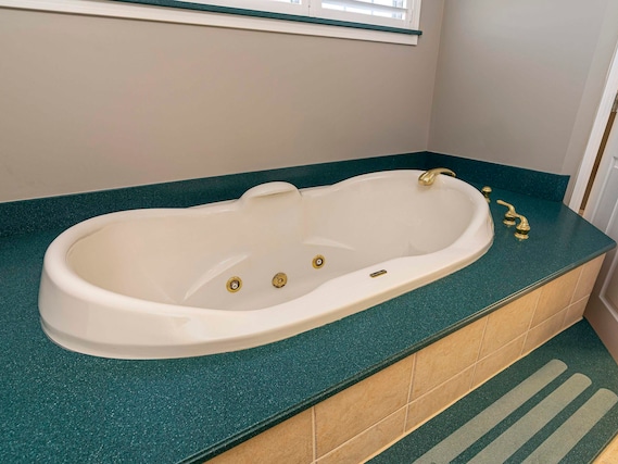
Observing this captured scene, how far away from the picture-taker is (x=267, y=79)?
4.73 ft

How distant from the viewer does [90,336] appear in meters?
0.68

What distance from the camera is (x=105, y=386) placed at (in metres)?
0.62

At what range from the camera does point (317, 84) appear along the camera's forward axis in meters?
1.57

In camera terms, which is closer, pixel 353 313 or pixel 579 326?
pixel 353 313

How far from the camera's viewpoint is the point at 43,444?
520 mm

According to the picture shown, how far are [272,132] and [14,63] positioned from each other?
2.95ft

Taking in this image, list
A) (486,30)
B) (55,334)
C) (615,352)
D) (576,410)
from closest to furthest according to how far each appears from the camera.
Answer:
(55,334)
(576,410)
(615,352)
(486,30)

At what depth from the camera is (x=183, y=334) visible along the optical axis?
666mm

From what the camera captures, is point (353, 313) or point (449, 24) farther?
point (449, 24)

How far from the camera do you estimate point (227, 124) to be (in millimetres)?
1430

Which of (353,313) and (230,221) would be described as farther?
(230,221)

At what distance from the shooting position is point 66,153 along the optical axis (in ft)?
4.00

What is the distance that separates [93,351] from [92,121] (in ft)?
2.96

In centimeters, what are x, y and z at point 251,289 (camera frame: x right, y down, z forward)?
(-25, 25, 144)

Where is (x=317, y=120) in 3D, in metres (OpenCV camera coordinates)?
(0.05, -0.57, 1.63)

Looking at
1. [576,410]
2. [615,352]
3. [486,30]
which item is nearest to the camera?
[576,410]

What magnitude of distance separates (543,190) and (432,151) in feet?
2.28

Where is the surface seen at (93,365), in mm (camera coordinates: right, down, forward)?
(-430, 267, 665)

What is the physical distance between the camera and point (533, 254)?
107cm

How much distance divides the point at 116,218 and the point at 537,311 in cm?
143

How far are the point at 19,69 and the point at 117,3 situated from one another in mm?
379

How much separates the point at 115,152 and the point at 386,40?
1.39 meters
